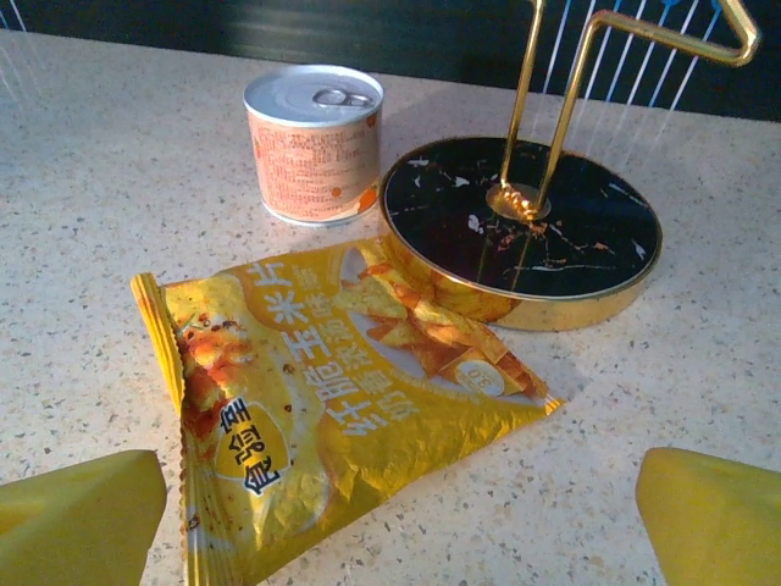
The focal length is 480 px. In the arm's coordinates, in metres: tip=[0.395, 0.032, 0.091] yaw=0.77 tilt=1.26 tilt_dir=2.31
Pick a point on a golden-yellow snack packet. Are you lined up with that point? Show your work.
Golden-yellow snack packet: at (342, 390)
Spot straight below the gripper: below the picture
Error right in the picture ≈ -0.016 m
Error up in the picture ≈ 0.057 m
Picture right, in the arm's axes = (cos(yaw), sin(yaw)) = (cos(0.77), sin(0.77)) = (0.718, 0.696)
Picture up, in the arm's axes = (-sin(yaw), cos(yaw)) = (-0.696, 0.718)
Move = error right * picture right + error up * picture up = -0.016 * (0.718, 0.696) + 0.057 * (-0.696, 0.718) = (-0.051, 0.030) m
Goal = tip + move = (0.395, 0.032) + (-0.051, 0.030) = (0.344, 0.062) m
Length of the move = sqrt((-0.051)^2 + 0.030^2) = 0.059 m
Lined up (within 0.02 m)? 0.059 >= 0.02, so no
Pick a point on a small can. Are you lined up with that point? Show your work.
Small can: at (316, 142)
Spot straight below the gripper: below the picture
Error right in the picture ≈ -0.037 m
Error up in the picture ≈ 0.184 m
Picture right, in the arm's axes = (cos(yaw), sin(yaw)) = (cos(0.77), sin(0.77)) = (0.718, 0.696)
Picture up, in the arm's axes = (-sin(yaw), cos(yaw)) = (-0.696, 0.718)
Move = error right * picture right + error up * picture up = -0.037 * (0.718, 0.696) + 0.184 * (-0.696, 0.718) = (-0.155, 0.106) m
Goal = tip + move = (0.395, 0.032) + (-0.155, 0.106) = (0.240, 0.138) m
Length of the move = sqrt((-0.155)^2 + 0.106^2) = 0.188 m
Lined up (within 0.02 m)? 0.188 >= 0.02, so no
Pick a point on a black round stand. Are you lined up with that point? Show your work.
Black round stand: at (524, 233)
Spot straight below the gripper: below the picture
Error right in the picture ≈ 0.070 m
Error up in the picture ≈ 0.157 m
Picture right, in the arm's axes = (cos(yaw), sin(yaw)) = (cos(0.77), sin(0.77)) = (0.718, 0.696)
Picture up, in the arm's axes = (-sin(yaw), cos(yaw)) = (-0.696, 0.718)
Move = error right * picture right + error up * picture up = 0.070 * (0.718, 0.696) + 0.157 * (-0.696, 0.718) = (-0.059, 0.161) m
Goal = tip + move = (0.395, 0.032) + (-0.059, 0.161) = (0.336, 0.193) m
Length of the move = sqrt((-0.059)^2 + 0.161^2) = 0.171 m
Lined up (within 0.02 m)? 0.171 >= 0.02, so no
